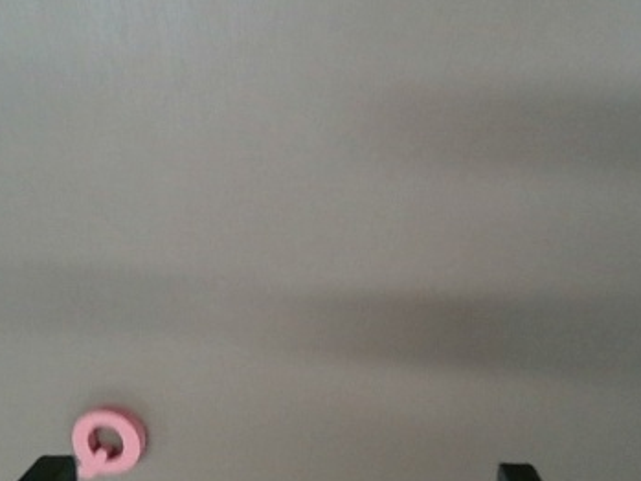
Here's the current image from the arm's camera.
Estimate the distance that separates pixel [54, 470] and pixel [226, 459]. (Unit: inches) Round it. approximately 8 inches
Compute the depth of pixel [54, 470] in camera coordinates. (Unit: inches) Round it. approximately 6 inches
how far away is pixel [296, 206] from the camera in this shot
(Unit: inches) Round it. approximately 12 inches
How far from the camera would you say pixel [531, 67] is? (Unit: inches) Round it. approximately 11 inches
Could you check if pixel [397, 11] is closer to the camera than 15 inches? yes
For this image, determine the depth of pixel [50, 197]. (Unit: inches) Round it. approximately 12 inches
From where the camera stands, is pixel [386, 147] or pixel [226, 459] closer? pixel [386, 147]
